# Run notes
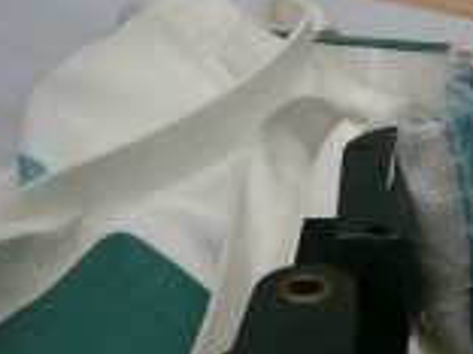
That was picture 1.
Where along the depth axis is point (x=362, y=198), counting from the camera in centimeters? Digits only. 8.4
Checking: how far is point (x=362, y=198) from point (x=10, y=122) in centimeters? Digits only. 42.0
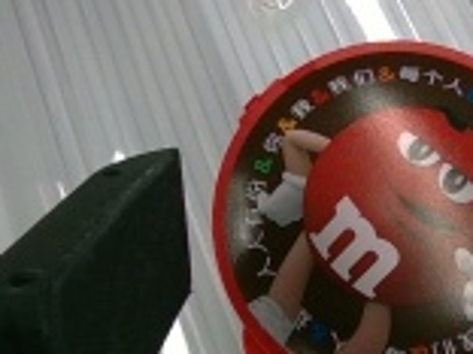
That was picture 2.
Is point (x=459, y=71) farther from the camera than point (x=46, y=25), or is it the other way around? point (x=46, y=25)
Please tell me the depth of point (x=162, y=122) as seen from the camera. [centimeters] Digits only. 20.8
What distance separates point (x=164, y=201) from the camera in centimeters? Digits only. 9.3
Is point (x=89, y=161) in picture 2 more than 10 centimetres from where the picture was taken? yes
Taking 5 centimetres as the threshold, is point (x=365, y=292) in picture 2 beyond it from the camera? yes
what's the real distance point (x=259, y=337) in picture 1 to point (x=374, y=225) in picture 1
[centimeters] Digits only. 2.1
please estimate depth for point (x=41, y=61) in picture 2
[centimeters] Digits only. 22.1
